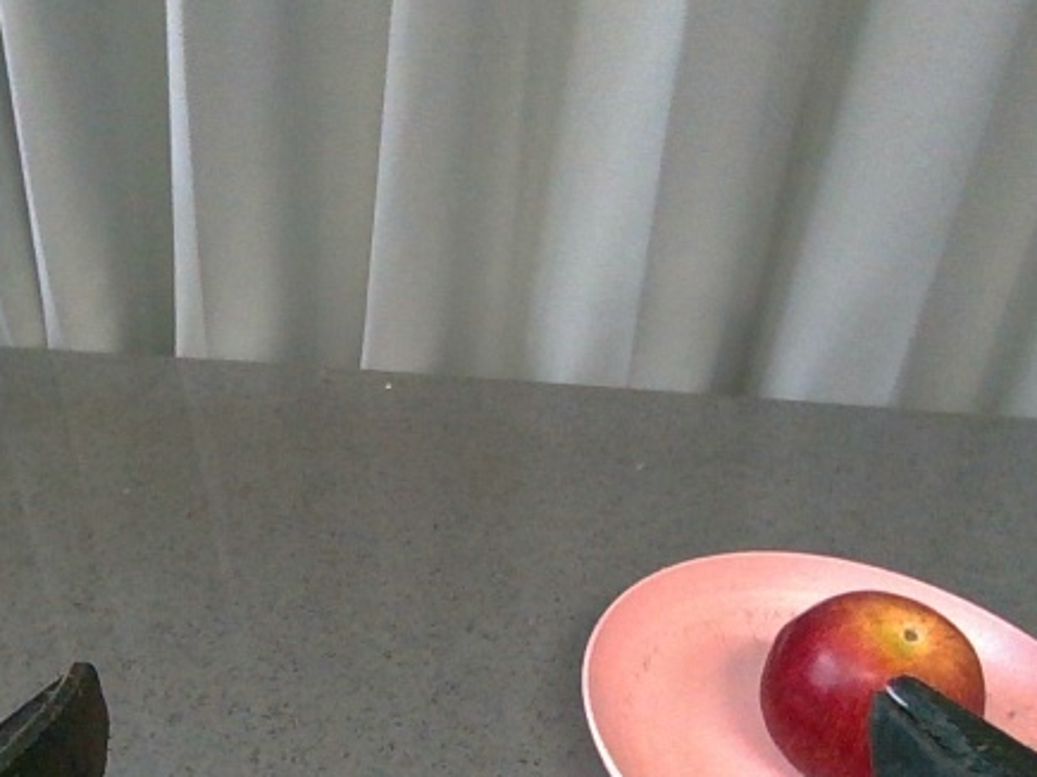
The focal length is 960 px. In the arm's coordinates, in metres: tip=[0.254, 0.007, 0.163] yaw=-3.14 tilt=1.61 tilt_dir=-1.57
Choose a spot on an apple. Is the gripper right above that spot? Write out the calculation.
Apple: at (847, 678)
Going straight down, the gripper lands: below the image
Error right in the image ≈ 0.166 m
Error up in the image ≈ 0.205 m
Image right, in the arm's axes = (cos(yaw), sin(yaw)) = (cos(-3.14), sin(-3.14)) = (-1.000, -0.002)
Image up, in the arm's axes = (-sin(yaw), cos(yaw)) = (0.002, -1.000)
Move = error right × image right + error up × image up = 0.166 × (-1.000, -0.002) + 0.205 × (0.002, -1.000) = (-0.166, -0.205) m
New position = tip + move = (0.254, 0.007) + (-0.166, -0.205) = (0.088, -0.198) m
Distance to move = √((-0.166)² + (-0.205)²) = 0.264 m
Lined up (within 0.02 m)? 0.264 ≥ 0.02, so no
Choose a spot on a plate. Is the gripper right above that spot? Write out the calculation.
Plate: at (680, 718)
Going straight down, the gripper lands: below the image
Error right in the image ≈ 0.124 m
Error up in the image ≈ 0.248 m
Image right, in the arm's axes = (cos(yaw), sin(yaw)) = (cos(-3.14), sin(-3.14)) = (-1.000, -0.002)
Image up, in the arm's axes = (-sin(yaw), cos(yaw)) = (0.002, -1.000)
Move = error right × image right + error up × image up = 0.124 × (-1.000, -0.002) + 0.248 × (0.002, -1.000) = (-0.124, -0.248) m
New position = tip + move = (0.254, 0.007) + (-0.124, -0.248) = (0.130, -0.241) m
Distance to move = √((-0.124)² + (-0.248)²) = 0.277 m
Lined up (within 0.02 m)? 0.277 ≥ 0.02, so no
